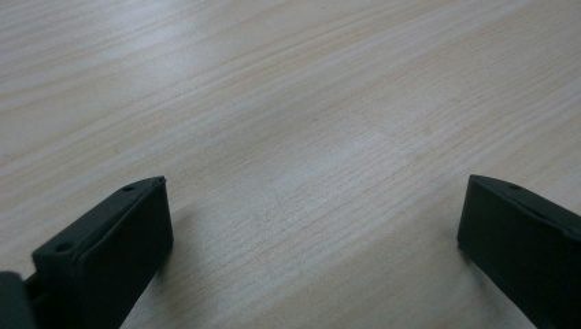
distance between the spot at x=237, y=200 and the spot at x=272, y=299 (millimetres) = 34
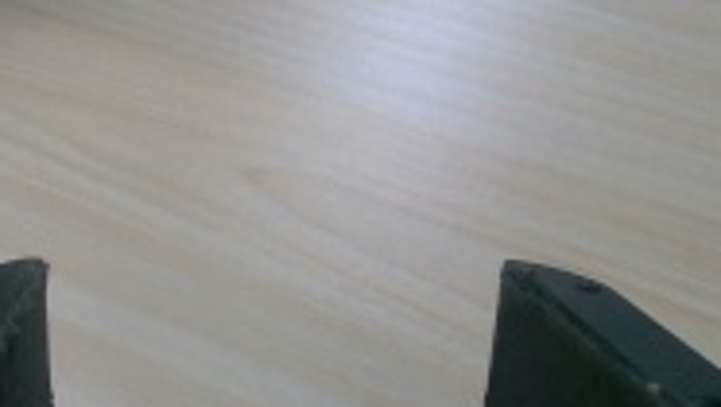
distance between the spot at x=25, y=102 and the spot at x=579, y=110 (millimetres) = 159
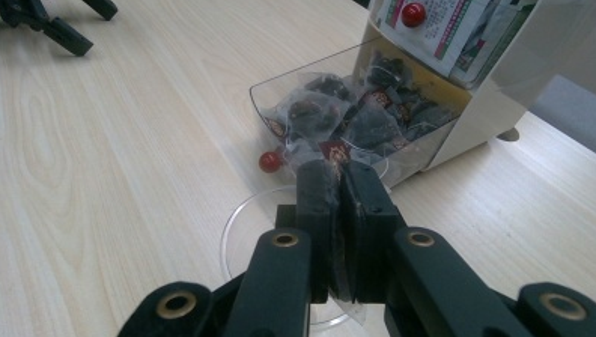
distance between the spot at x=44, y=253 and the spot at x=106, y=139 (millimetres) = 112
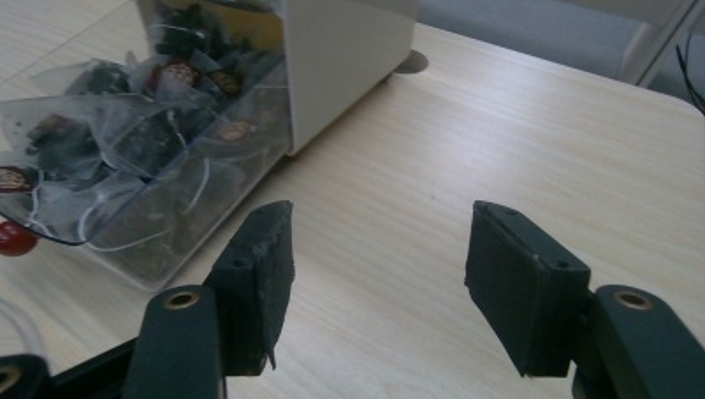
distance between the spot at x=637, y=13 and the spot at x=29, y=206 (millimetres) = 1565
